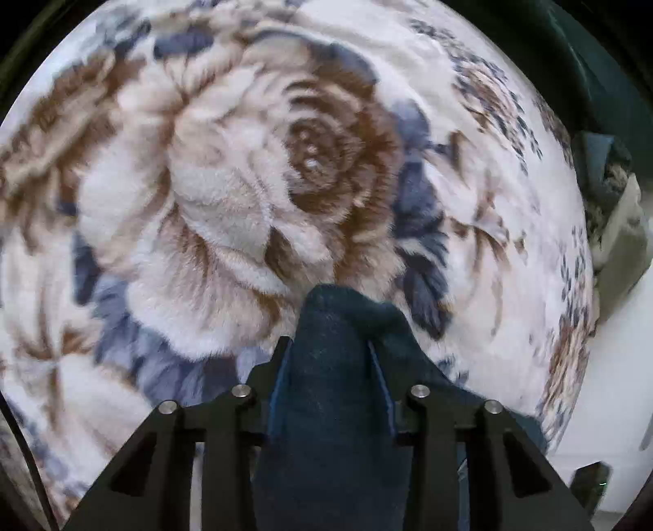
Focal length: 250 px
Input: Need the farther of the spot at 432,155 and the plush floral blanket at pixel 204,184 from the camera.
Output: spot at 432,155
Input: Is the separation between the spot at 513,321 and the camera under 100 millimetres? (yes/no)
Output: No
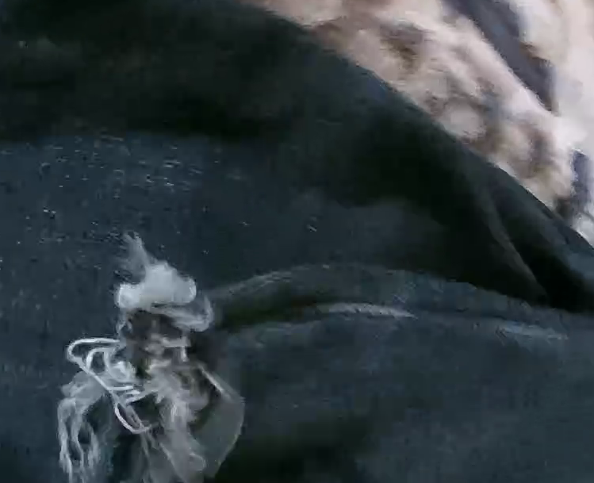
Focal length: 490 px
Input: Need the farther of the spot at 253,450 and the spot at 362,32 from the camera.
Output: spot at 362,32
Input: Is the separation between the spot at 320,383 and the camera under 90 millimetres? (yes/no)
Output: No
